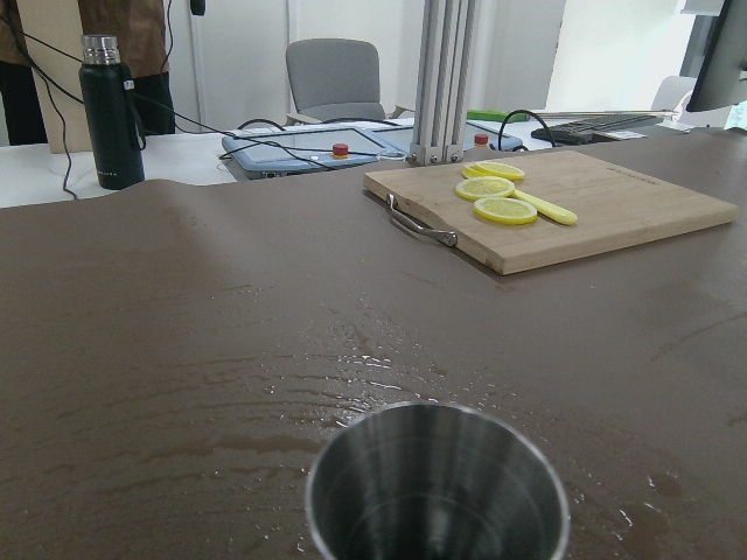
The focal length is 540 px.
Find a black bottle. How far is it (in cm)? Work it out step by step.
Position in the image: (107, 86)
Edge pixels: (87, 114), (133, 107)
Size in pixels = √((133 - 87)² + (114 - 107)²) = 47 px
Physical size ≈ 6.9 cm
Distance = focal length × physical size / size in pixels = 540 × 6.9 / 47 = 79.3 cm
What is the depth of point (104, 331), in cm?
34.2
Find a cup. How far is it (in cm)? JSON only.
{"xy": [424, 481], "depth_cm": 20.0}
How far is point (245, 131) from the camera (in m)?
1.203
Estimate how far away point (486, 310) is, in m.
0.388
